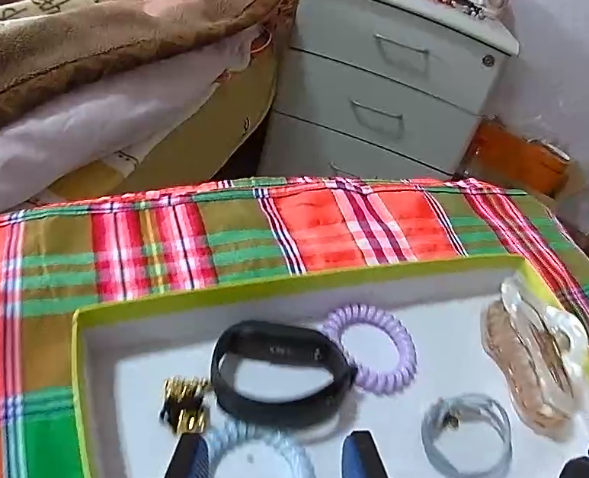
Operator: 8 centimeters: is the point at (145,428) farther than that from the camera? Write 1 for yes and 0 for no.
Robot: 1
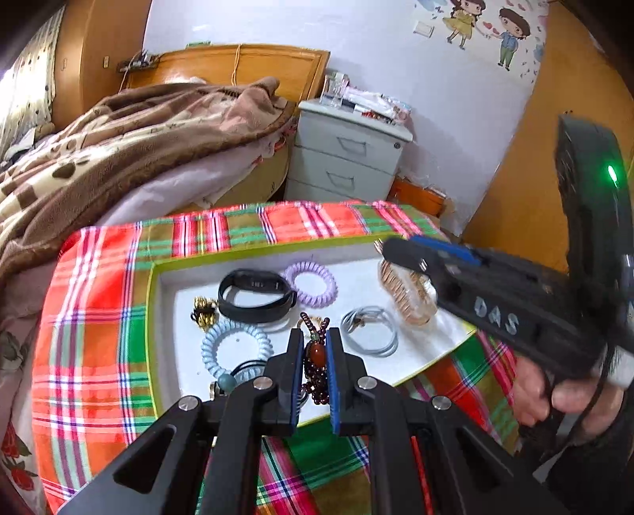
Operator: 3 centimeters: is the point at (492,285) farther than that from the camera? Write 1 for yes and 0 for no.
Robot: 1
